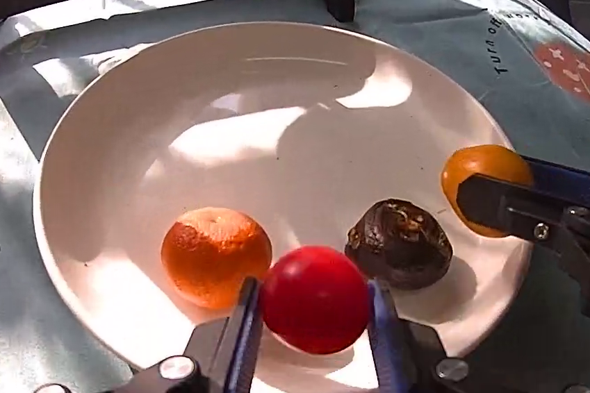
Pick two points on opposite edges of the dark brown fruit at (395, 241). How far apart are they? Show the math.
Real size ≈ 4.5 cm
Endpoints: (363, 214), (439, 279)
Apparent size = √((439 - 363)² + (279 - 214)²) = 100 px
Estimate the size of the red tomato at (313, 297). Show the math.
Real size ≈ 3.1 cm
Endpoints: (274, 264), (359, 335)
Apparent size = √((359 - 274)² + (335 - 264)²) = 111 px
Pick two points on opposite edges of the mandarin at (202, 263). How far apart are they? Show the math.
Real size ≈ 4.1 cm
Endpoints: (176, 288), (252, 219)
Apparent size = √((252 - 176)² + (288 - 219)²) = 103 px
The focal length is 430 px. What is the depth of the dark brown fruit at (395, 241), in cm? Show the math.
Depth = focal length · real size / apparent size = 430 · 4.5 / 100 = 19.4 cm
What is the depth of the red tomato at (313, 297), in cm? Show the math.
Depth = focal length · real size / apparent size = 430 · 3.1 / 111 = 12.0 cm
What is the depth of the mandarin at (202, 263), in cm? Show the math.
Depth = focal length · real size / apparent size = 430 · 4.1 / 103 = 17.1 cm
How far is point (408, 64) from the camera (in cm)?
29.0
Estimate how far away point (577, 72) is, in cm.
35.4
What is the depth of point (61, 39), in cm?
30.7
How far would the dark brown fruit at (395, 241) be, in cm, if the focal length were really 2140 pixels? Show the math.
Depth = focal length · real size / apparent size = 2140 · 4.5 / 100 = 96.3 cm
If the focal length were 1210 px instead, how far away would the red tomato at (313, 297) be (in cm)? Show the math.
Depth = focal length · real size / apparent size = 1210 · 3.1 / 111 = 33.8 cm
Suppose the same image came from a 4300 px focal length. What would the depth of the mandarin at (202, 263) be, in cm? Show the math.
Depth = focal length · real size / apparent size = 4300 · 4.1 / 103 = 171.2 cm
